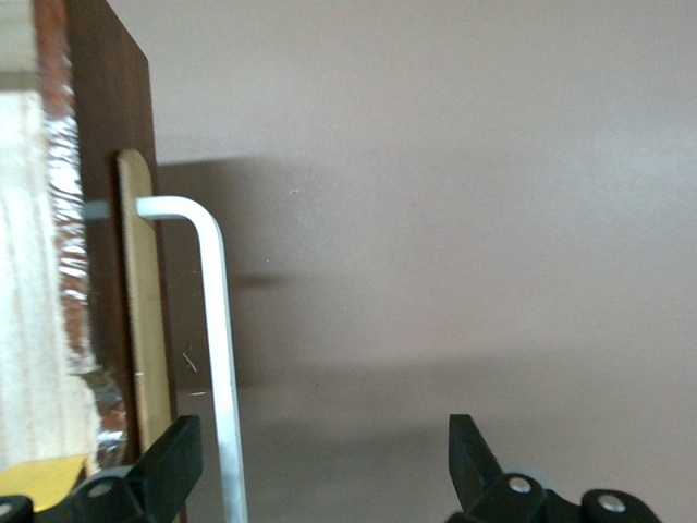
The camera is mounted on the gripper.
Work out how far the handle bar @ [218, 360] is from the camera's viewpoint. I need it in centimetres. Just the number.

14.8

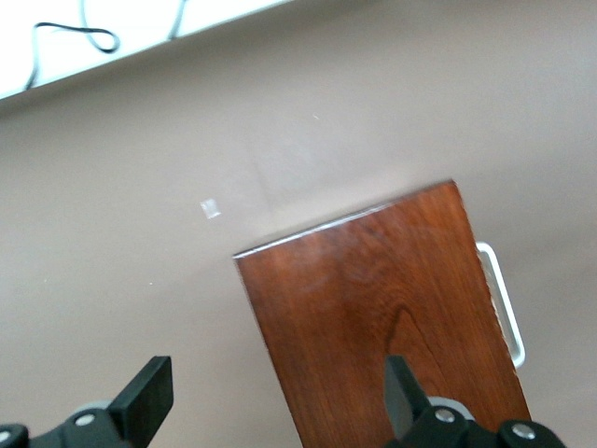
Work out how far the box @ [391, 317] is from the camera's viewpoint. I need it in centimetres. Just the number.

39.7

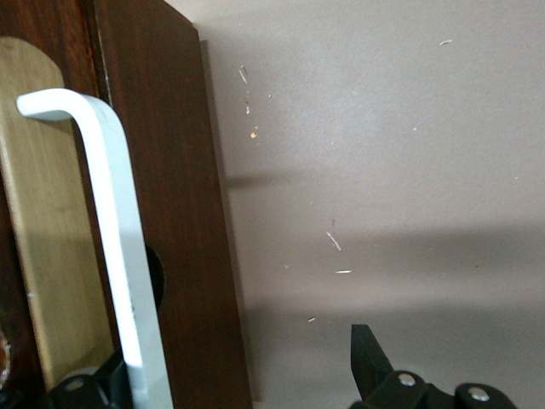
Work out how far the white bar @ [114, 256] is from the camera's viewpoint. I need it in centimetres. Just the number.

11.5

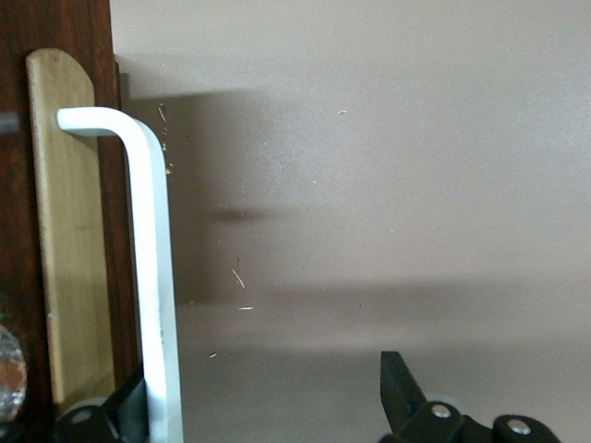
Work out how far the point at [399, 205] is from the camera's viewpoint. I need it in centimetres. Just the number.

26.8

